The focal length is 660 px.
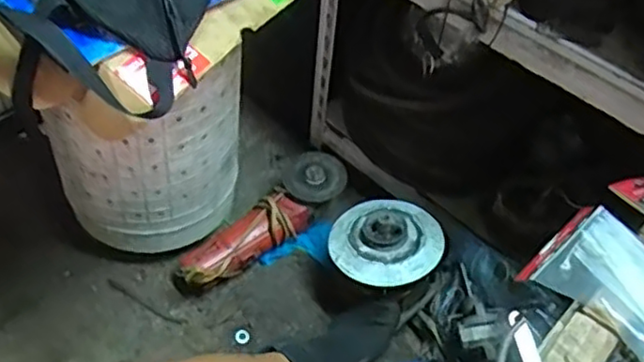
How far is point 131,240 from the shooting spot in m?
0.926

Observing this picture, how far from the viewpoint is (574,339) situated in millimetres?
536

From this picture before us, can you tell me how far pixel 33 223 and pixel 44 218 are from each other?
20 mm

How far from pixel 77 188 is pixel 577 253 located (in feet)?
2.002

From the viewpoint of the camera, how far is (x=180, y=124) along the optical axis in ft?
2.532

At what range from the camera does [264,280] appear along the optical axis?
3.146ft

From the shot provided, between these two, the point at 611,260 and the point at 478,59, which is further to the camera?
the point at 478,59

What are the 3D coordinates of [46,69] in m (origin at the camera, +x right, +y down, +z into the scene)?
(-0.243, -0.098, 0.581)

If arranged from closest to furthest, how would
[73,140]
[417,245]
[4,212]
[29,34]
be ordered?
[29,34] → [73,140] → [417,245] → [4,212]

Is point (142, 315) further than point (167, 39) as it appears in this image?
Yes

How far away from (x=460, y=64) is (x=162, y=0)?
18.30 inches

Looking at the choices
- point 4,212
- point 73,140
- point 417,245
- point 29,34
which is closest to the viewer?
point 29,34

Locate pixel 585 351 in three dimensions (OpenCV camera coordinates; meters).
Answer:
(0.212, 0.137, 0.531)

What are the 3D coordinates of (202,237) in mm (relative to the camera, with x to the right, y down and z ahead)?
(-178, 84, 979)

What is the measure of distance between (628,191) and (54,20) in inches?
22.36

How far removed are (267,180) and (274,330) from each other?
0.924 ft

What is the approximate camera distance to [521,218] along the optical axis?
35.99 inches

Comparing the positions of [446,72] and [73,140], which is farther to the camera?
[446,72]

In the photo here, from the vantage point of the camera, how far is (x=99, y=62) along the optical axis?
0.575 m

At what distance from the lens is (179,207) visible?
2.915 feet

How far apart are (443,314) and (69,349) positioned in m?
0.490

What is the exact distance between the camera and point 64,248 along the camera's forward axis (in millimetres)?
1011

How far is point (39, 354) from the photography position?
852mm
